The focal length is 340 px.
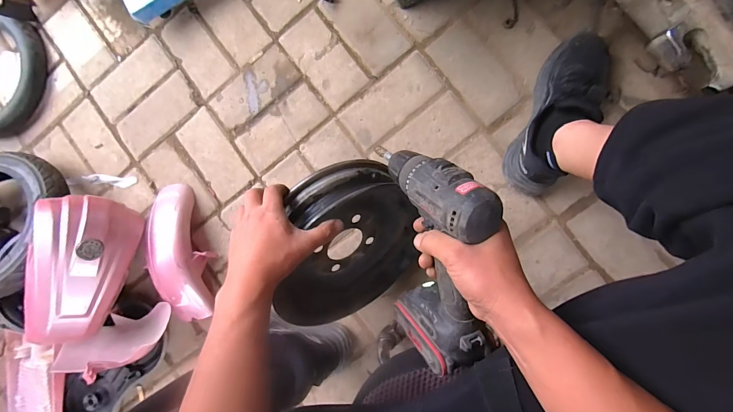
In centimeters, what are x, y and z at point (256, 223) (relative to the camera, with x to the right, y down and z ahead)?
(-11.9, 1.9, 37.1)

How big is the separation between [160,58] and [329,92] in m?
0.370

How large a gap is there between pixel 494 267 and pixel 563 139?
0.300m

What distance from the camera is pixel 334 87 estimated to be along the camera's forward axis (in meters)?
0.655

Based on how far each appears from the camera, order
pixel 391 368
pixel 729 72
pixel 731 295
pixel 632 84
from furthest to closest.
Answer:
1. pixel 632 84
2. pixel 391 368
3. pixel 729 72
4. pixel 731 295

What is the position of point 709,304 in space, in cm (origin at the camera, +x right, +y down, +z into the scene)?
(23.7, 6.8, 23.5)

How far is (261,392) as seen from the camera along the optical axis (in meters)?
0.301

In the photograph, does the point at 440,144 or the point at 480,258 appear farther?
the point at 440,144

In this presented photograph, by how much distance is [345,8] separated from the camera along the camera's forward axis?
64.7cm

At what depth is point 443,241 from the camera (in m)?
0.303

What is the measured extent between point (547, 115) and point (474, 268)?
1.132 ft

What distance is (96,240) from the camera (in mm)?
574

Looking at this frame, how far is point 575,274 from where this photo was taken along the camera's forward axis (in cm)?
59.6

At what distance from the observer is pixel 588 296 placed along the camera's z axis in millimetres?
317

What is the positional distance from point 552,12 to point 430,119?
0.274 m

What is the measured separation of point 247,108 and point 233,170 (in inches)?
5.03

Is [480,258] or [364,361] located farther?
[364,361]

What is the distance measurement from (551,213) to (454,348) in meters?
0.377

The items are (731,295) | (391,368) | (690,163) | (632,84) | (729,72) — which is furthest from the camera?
(632,84)

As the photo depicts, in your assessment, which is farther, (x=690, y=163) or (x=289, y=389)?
(x=289, y=389)

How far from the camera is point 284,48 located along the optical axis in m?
0.673

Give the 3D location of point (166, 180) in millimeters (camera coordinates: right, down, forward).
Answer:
(-416, -54, 711)

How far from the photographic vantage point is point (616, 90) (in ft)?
1.912
